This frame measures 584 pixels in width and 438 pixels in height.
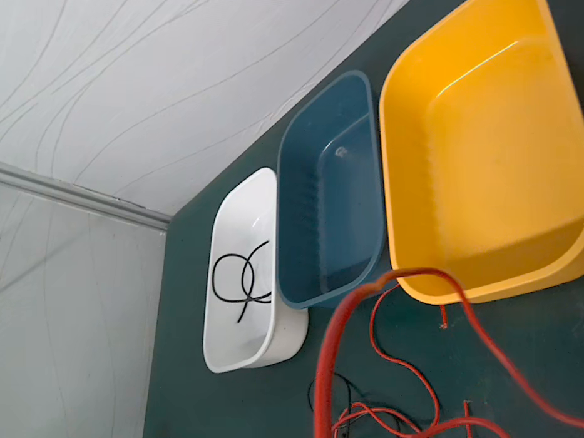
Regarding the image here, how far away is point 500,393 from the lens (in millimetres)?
314

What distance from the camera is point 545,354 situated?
0.968 feet

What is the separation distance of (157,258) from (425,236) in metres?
0.772

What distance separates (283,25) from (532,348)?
1.615 feet

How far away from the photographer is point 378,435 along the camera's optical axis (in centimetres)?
39.3

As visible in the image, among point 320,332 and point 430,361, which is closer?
point 430,361

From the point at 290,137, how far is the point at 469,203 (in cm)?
26.1

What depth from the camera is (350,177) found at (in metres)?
0.529

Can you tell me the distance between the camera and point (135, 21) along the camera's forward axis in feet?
1.943

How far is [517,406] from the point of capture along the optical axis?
30.2 cm

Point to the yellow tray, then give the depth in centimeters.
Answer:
(519, 283), 26.0 centimeters

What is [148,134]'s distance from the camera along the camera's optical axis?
790 mm

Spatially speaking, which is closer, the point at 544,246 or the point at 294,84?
the point at 544,246

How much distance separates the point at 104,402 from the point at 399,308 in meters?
0.672

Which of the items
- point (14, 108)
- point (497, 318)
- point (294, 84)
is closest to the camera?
point (497, 318)

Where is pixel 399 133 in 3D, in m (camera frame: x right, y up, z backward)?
(0.109, 0.080, -0.416)

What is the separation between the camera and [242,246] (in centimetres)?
66.6

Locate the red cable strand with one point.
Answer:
[322, 385]

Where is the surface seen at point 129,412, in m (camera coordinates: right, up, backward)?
(-0.316, -0.359, -0.856)
